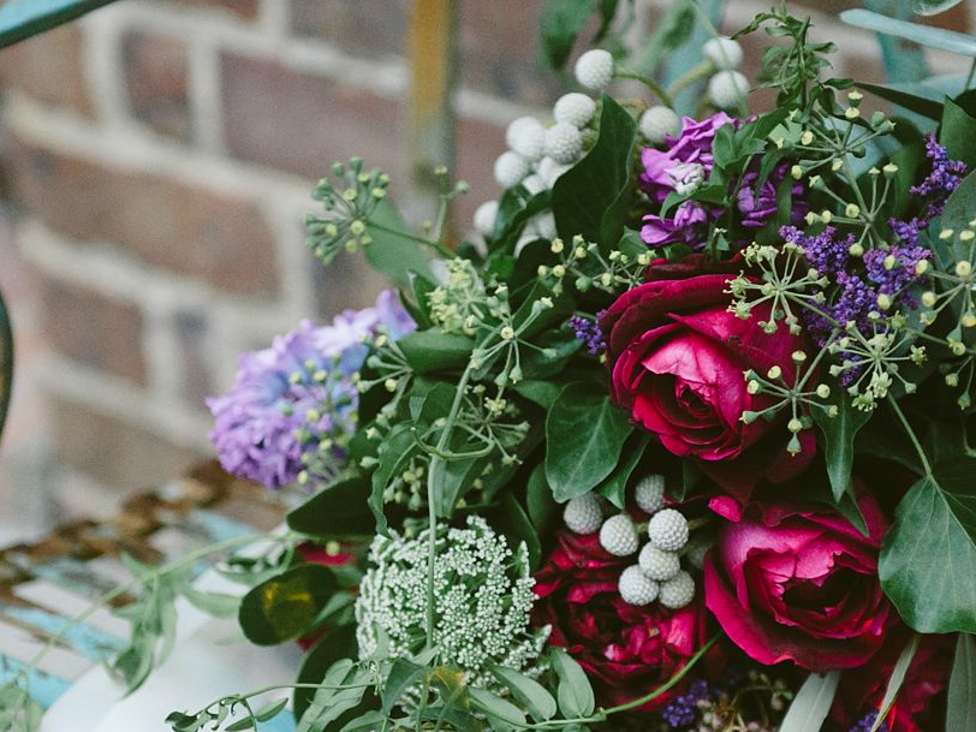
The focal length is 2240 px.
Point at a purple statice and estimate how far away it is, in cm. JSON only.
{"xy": [299, 398], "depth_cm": 87.6}
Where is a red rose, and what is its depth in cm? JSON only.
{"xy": [692, 366], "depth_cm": 73.9}
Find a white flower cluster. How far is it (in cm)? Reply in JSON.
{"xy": [447, 599], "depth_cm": 76.8}
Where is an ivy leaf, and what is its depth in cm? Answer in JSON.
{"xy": [962, 557], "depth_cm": 74.6}
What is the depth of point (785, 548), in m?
0.762
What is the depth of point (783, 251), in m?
0.754
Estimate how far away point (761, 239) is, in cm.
76.6
